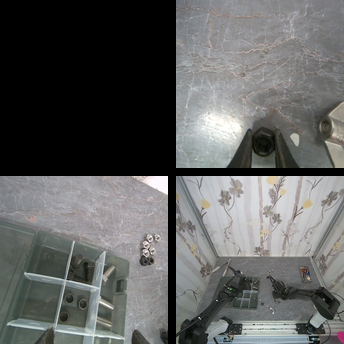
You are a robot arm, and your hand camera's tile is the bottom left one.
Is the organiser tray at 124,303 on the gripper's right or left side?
Right

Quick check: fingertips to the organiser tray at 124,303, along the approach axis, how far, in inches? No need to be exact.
5 in

